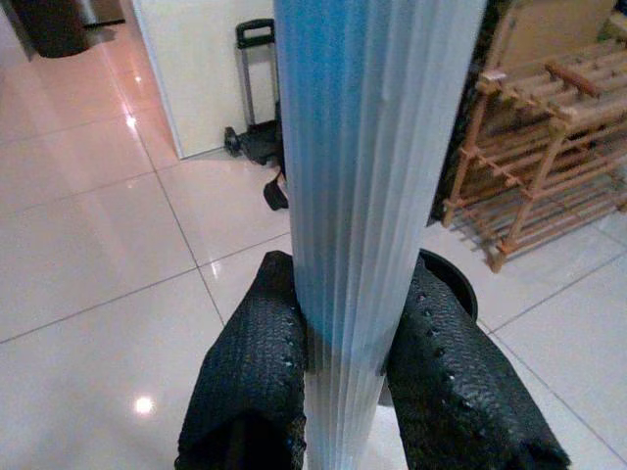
Input: Determine whether the surface at x=164, y=285 or the surface at x=230, y=333 is closer to the camera.
Output: Looks like the surface at x=230, y=333.
Input: please estimate depth for the surface at x=206, y=238
(in inches)
Output: About 43.7 inches.
Input: Estimate how far from the lens the surface at x=577, y=275 is. (in inches)
Output: It's about 38.5 inches away.
Input: The surface at x=529, y=369 vs the surface at x=583, y=233: is the first one nearer the camera?
Output: yes
Input: In this picture, how far from the camera is the surface at x=521, y=290? (in inches)
Output: Around 37.7 inches.
